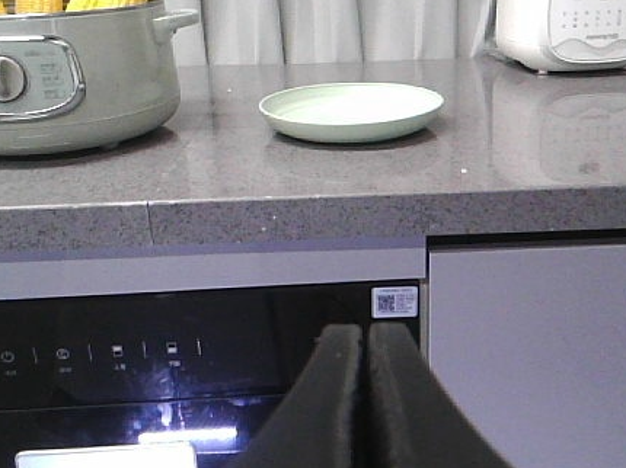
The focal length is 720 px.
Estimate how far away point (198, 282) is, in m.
0.614
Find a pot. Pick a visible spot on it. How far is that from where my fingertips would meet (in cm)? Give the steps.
Where the fingertips would meet: at (373, 378), depth ≈ 12.0 cm
Pot: at (77, 80), depth ≈ 64.5 cm
Ahead = object depth − fingertip depth = 64.5 − 12.0 = 52.5 cm
Right of the fingertips ≈ -26.5 cm
Down from the fingertips ≈ -13.7 cm
Distance = √(ahead² + right² + down²) = √(52.5² + (-26.5)² + (-13.7)²) = 60.4 cm
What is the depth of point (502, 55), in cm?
114.5
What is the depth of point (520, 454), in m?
0.692
